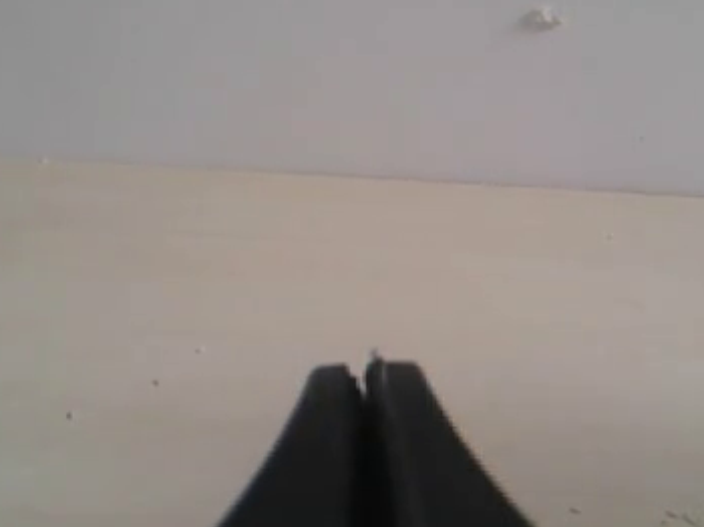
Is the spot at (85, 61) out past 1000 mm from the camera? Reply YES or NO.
NO

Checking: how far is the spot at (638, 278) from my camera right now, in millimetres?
Along the camera's viewing axis, the spot at (638, 278) is 607 mm out.

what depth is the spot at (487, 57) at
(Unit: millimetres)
From the lens, the spot at (487, 57) is about 667 mm away.

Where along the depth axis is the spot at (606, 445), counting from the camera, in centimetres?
Measured from the camera, the spot at (606, 445) is 46.7 cm away.

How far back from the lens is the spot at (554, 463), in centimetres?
In this image, the depth of the spot at (554, 463) is roughly 45.4 cm.

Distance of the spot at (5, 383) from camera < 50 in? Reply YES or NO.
YES

